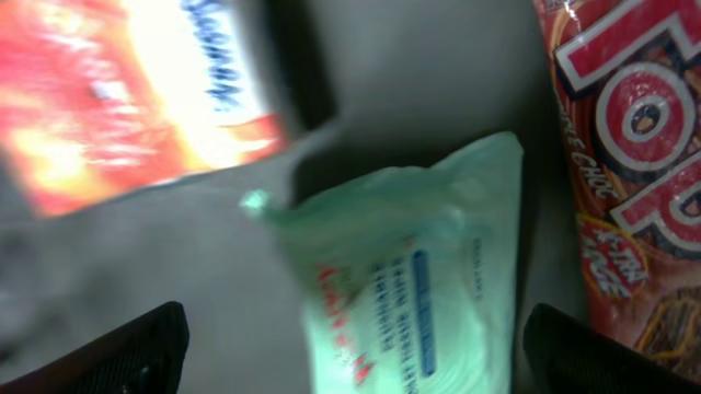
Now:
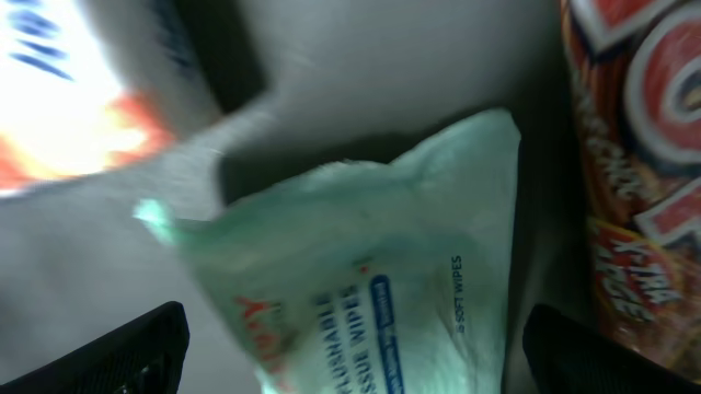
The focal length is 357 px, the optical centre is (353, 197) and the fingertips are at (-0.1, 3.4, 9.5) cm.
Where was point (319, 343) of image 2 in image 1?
[373, 302]
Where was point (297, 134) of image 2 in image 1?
[354, 147]
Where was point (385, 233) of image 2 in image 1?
[425, 219]
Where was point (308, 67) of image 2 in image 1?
[367, 99]
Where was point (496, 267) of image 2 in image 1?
[506, 249]
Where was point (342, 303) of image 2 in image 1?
[392, 271]
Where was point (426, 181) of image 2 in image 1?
[456, 181]
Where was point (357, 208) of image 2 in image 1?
[406, 200]
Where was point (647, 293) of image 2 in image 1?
[624, 274]
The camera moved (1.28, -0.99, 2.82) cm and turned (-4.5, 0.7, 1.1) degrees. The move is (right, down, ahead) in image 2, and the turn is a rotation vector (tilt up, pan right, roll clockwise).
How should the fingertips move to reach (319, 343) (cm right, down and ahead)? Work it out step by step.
In image 1: (373, 302)
Lens distortion: small
Without the rotation = (373, 302) rotated by (4.5, -0.7, -1.1) degrees = (370, 272)
Parallax in y = 272 - 343 = -71 px
Pixels from centre = 272 - 197 = 75 px
Depth = (focal length × move down - pixels from centre × move ahead) / parallax = (357 × (-0.99) - 75 × 2.82) / (-71) = (-353.43 - 211.5) / (-71) = -564.93 / (-71) = 8.0 cm
Right of the camera = (x - centre x) × depth / focal length = (319 - 353) × 8.0 / 357 = -0.8 cm
Down from the camera = (y - centre y) × depth / focal length = (343 - 197) × 8.0 / 357 = 3.3 cm
From the fingertips = (right, down, depth) - fingertips = (-0.8, 3.3, 8.0) - (-0.1, 3.4, 9.5) = (-0.7, -0.1, -1.5) cm
Is that point where the fingertips would close? yes
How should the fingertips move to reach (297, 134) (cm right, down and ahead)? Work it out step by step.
In image 1: (354, 147)
Lens distortion: small
Without the rotation = (354, 147) rotated by (4.5, -0.7, -1.1) degrees = (348, 118)
Parallax in x = 348 - 297 = 51 px
Pixels from centre = 348 - 353 = -5 px
Depth = (focal length × move right - pixels from centre × move ahead) / parallax = (357 × 1.28 - (-5) × 2.82) / 51 = (456.96 - (-14.1)) / 51 = 471.06 / 51 = 9.2 cm
Right of the camera = (x - centre x) × depth / focal length = (297 - 353) × 9.2 / 357 = -1.4 cm
Down from the camera = (y - centre y) × depth / focal length = (134 - 197) × 9.2 / 357 = -1.6 cm
From the fingertips = (right, down, depth) - fingertips = (-1.4, -1.6, 9.2) - (-0.1, 3.4, 9.5) = (-1.3, -5.0, -0.3) cm
Is that point where the fingertips would close? no
